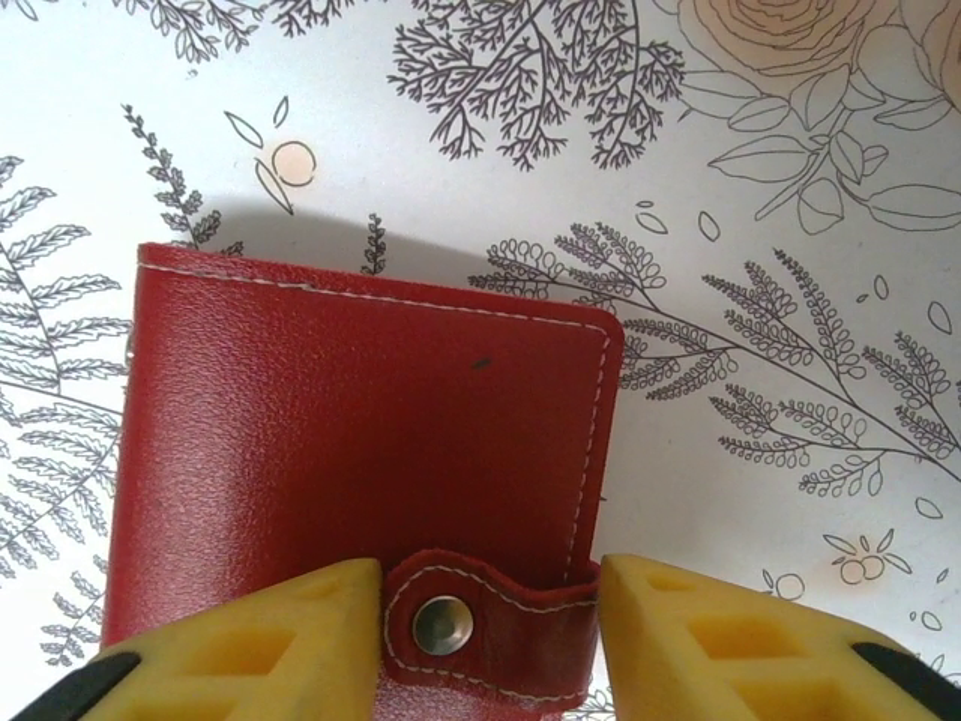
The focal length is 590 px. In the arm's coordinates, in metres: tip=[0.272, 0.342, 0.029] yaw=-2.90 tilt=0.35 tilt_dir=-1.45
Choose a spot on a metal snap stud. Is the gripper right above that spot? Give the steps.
Metal snap stud: at (445, 619)
Spot straight below the gripper: (492, 583)
Error right in the picture ≈ -0.007 m
Error up in the picture ≈ -0.002 m
Picture right, in the arm's axes = (cos(yaw), sin(yaw)) = (cos(-2.90), sin(-2.90)) = (-0.971, -0.239)
Picture up, in the arm's axes = (-sin(yaw), cos(yaw)) = (0.239, -0.971)
Move = error right × picture right + error up × picture up = -0.007 × (-0.971, -0.239) + (-0.002) × (0.239, -0.971) = (0.006, 0.004) m
New position = tip + move = (0.272, 0.342) + (0.006, 0.004) = (0.278, 0.346) m
Length of the move = √(0.006² + 0.004²) = 0.007 m
Lined up (within 0.02 m)? 0.007 < 0.02, so yes
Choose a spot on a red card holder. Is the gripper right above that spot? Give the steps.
Red card holder: at (322, 416)
Spot straight below the gripper: (492, 583)
Error right in the picture ≈ -0.025 m
Error up in the picture ≈ 0.029 m
Picture right, in the arm's axes = (cos(yaw), sin(yaw)) = (cos(-2.90), sin(-2.90)) = (-0.971, -0.239)
Picture up, in the arm's axes = (-sin(yaw), cos(yaw)) = (0.239, -0.971)
Move = error right × picture right + error up × picture up = -0.025 × (-0.971, -0.239) + 0.029 × (0.239, -0.971) = (0.031, -0.022) m
New position = tip + move = (0.272, 0.342) + (0.031, -0.022) = (0.303, 0.320) m
Length of the move = √(0.031² + (-0.022)²) = 0.038 m
Lined up (within 0.02 m)? 0.038 ≥ 0.02, so no
